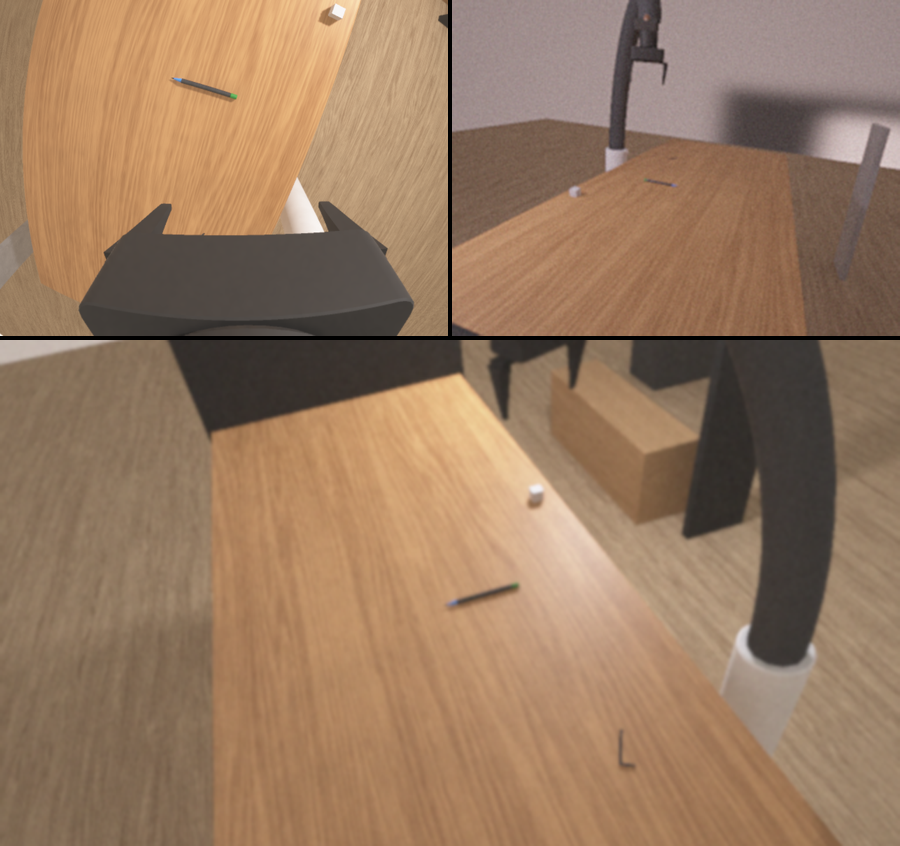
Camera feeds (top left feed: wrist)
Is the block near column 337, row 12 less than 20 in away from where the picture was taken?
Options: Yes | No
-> Yes
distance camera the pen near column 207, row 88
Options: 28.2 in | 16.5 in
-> 16.5 in
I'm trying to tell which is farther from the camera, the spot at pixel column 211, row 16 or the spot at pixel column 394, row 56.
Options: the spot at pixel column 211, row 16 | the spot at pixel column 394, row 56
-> the spot at pixel column 394, row 56
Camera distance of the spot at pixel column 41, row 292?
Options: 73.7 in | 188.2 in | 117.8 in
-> 73.7 in
